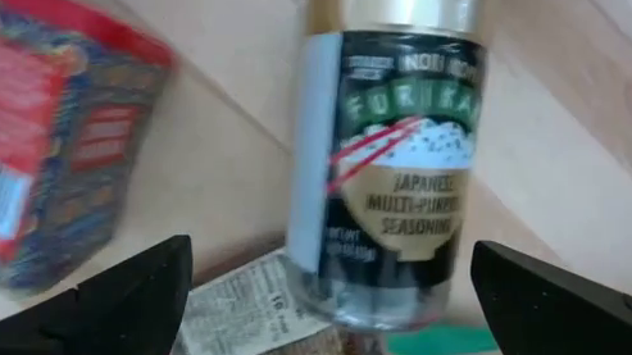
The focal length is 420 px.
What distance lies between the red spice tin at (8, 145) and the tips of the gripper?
Looks like 3.5 in.
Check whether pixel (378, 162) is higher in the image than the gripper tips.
Yes.
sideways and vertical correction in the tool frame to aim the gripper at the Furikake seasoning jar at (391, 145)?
It's 0.6 in right and 1.0 in up.
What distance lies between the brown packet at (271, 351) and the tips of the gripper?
Looks like 3.4 in.
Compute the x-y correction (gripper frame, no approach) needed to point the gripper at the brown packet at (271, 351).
Move 0.8 in left and 2.8 in down.
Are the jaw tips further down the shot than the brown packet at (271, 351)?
No.
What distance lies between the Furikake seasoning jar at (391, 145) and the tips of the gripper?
Looks like 1.3 in.
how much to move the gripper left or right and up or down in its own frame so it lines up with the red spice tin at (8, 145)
Move 3.3 in left and 1.1 in up.
